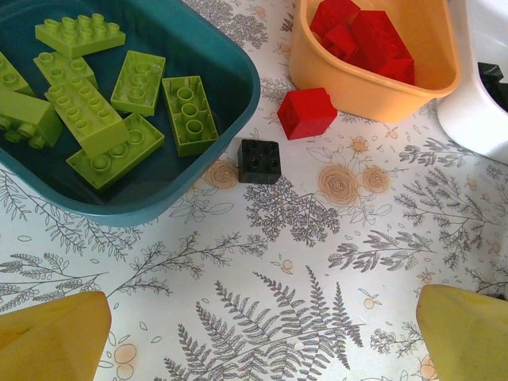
Q1. Is the teal tub at (238,75) on the gripper's line, within 3 cm?
A1. No

Q2. If the gripper moves 40 cm in the direction it points, is it still short of the teal tub at (238,75), or not?
A2. No

Q3. How deep is the orange tub at (373,94) relative to the fingertips, in the gripper's pointing direction?
A3. Approximately 21.8 cm

Q4. Calculate the tool-frame translation, excluding approach, that aligns the gripper with the orange tub at (373,94).
A4. Right by 10.2 cm / up by 3.0 cm

